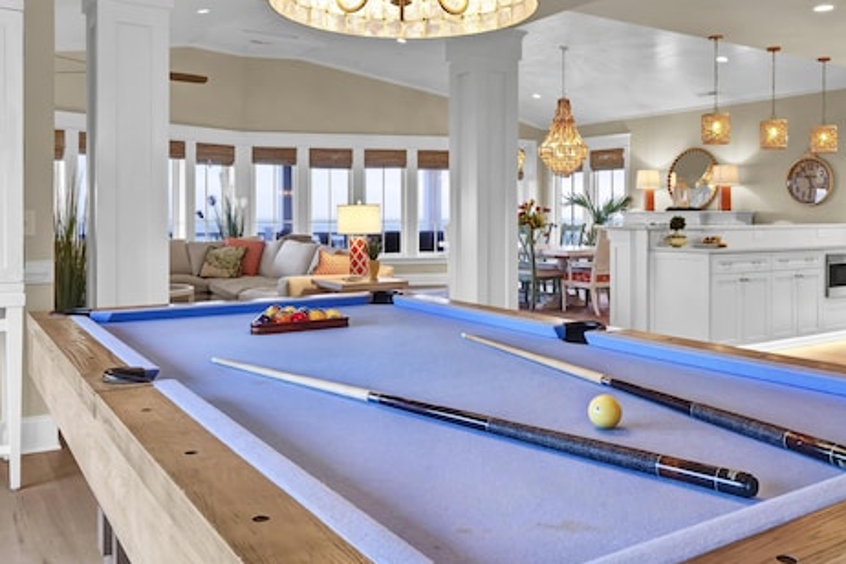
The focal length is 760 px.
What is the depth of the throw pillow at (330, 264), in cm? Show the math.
Edges: (314, 265), (349, 265)
True size ~ 35.6 cm
Size in pixels = 349 - 314 = 35 px
Distance from the camera = focal length * true size / size in pixels = 760 * 35.6 / 35 = 773.0 cm
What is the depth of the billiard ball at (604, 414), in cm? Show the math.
Edges: (604, 393), (604, 430)
True size ~ 6.3 cm
Size in pixels = 430 - 393 = 37 px
Distance from the camera = focal length * true size / size in pixels = 760 * 6.3 / 37 = 129.4 cm
